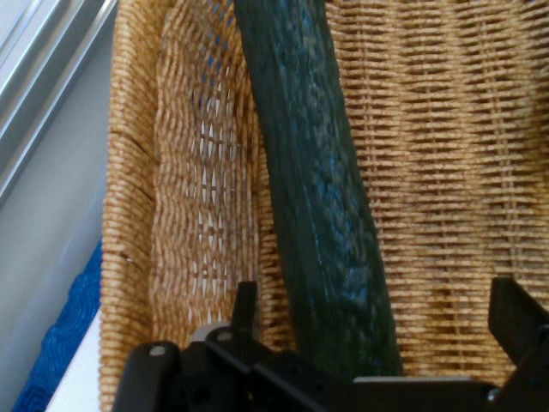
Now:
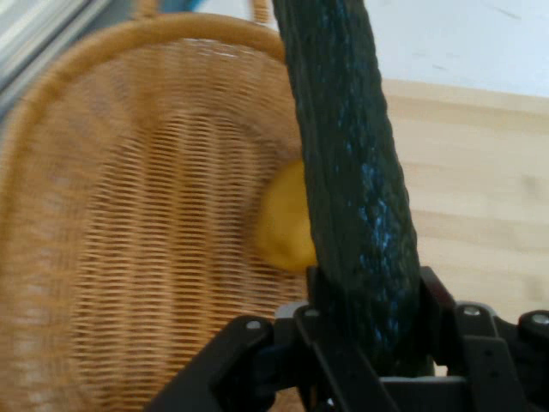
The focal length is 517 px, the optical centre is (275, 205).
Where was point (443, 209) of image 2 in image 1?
out of view
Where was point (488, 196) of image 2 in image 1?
out of view
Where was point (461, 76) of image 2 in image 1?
out of view
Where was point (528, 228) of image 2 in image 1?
out of view
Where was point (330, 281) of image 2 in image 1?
moved
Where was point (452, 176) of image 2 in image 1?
out of view
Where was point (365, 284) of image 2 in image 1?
moved
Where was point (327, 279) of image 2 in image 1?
moved
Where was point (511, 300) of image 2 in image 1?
out of view
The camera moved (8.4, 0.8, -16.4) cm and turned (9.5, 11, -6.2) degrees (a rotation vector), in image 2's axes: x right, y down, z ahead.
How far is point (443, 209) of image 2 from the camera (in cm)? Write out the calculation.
In image 1: out of view, so can't triangulate
Depth ≈ 44.9 cm
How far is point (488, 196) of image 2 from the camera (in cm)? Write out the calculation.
In image 1: out of view, so can't triangulate
Depth ≈ 45.8 cm
